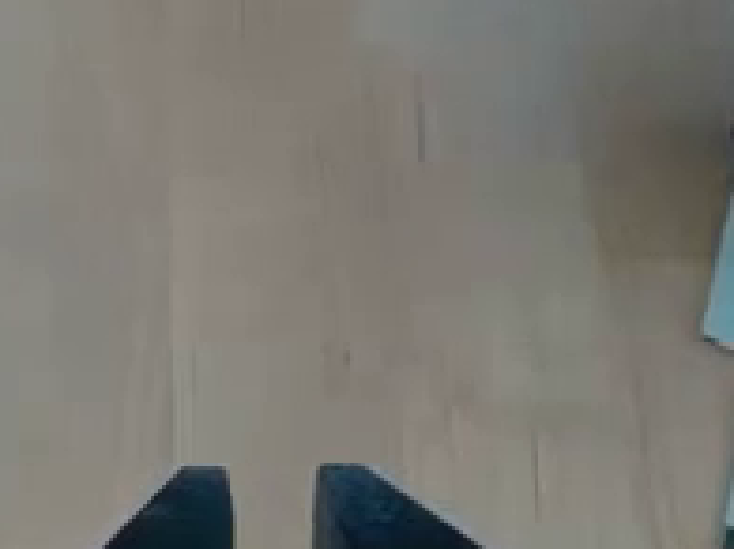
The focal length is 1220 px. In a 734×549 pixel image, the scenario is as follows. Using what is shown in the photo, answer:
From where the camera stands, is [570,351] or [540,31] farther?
[540,31]

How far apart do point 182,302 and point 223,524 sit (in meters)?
0.177

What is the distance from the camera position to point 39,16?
289 mm

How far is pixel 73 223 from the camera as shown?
0.877 ft

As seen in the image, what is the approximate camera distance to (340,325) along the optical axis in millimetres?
268

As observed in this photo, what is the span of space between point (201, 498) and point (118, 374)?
162 mm

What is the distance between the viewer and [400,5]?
0.306 metres

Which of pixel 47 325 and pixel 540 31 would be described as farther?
pixel 540 31

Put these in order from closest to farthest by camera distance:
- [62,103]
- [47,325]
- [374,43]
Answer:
1. [47,325]
2. [62,103]
3. [374,43]

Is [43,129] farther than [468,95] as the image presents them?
No

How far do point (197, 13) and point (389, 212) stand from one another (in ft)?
0.226

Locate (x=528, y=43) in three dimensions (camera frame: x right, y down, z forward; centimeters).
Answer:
(3.7, -5.5, 30.7)

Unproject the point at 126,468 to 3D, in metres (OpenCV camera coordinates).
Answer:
(-0.050, 0.040, 0.247)

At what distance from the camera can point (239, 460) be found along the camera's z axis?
0.252 m

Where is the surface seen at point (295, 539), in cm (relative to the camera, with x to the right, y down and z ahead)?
(-1.5, 5.4, 24.7)

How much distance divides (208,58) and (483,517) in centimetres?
12.3

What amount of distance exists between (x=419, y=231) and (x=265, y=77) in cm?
5.2

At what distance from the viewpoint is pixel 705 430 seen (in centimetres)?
27.3

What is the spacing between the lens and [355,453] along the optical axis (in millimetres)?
257

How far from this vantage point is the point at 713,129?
30.5cm

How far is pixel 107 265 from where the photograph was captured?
10.43 inches

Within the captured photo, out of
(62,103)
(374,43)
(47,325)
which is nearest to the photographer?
(47,325)

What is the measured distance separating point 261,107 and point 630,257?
0.293 ft
